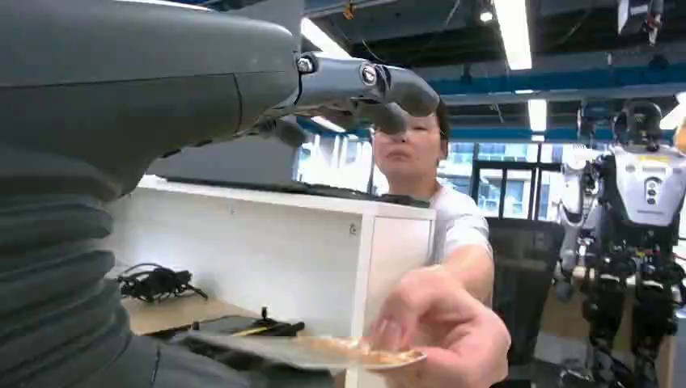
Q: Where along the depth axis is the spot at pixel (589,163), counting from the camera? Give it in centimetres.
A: 181.0 centimetres
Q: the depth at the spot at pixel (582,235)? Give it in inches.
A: 75.7 inches
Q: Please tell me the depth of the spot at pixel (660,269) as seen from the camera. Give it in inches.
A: 67.9 inches
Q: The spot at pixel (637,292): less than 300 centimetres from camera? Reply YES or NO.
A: YES
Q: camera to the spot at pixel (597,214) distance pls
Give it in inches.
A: 73.3 inches
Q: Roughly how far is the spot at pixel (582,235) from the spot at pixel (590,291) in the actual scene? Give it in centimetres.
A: 30.7 centimetres
